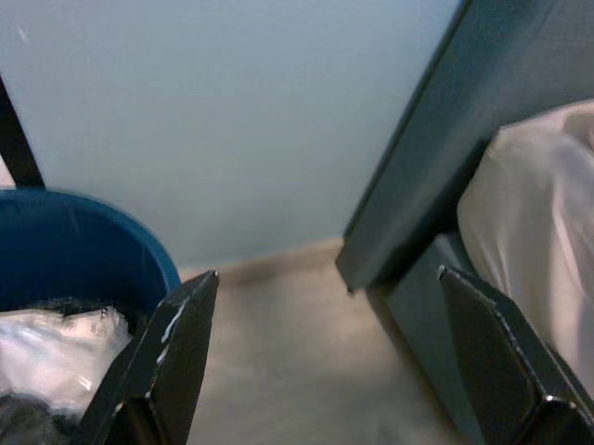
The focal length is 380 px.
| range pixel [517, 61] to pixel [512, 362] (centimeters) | 41.5 |
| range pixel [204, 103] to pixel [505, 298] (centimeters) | 37.5 |
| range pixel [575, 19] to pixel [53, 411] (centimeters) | 62.9 |
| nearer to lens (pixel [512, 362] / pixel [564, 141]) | pixel [512, 362] |
